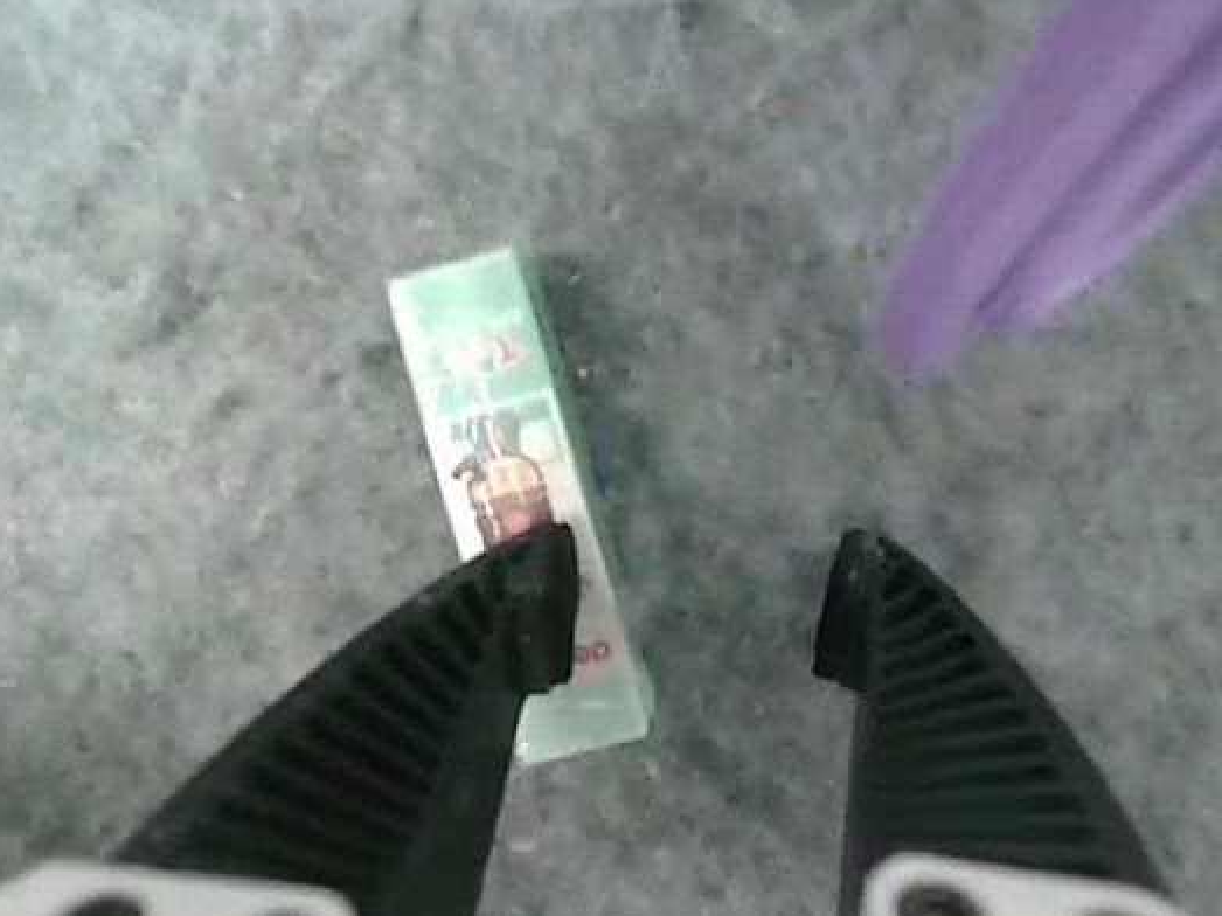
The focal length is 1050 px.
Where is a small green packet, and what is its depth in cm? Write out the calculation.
Position in the image: (475, 335)
Opposite edges: (452, 527), (594, 486)
Size in the image = sqrt((594 - 452)^2 + (527 - 486)^2) = 148 px
Physical size ≈ 1.8 cm
Depth = focal length * physical size / size in the image = 1050 * 1.8 / 148 = 12.8 cm
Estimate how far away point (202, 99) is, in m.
0.140
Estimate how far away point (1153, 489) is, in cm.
13.1
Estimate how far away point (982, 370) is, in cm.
13.2
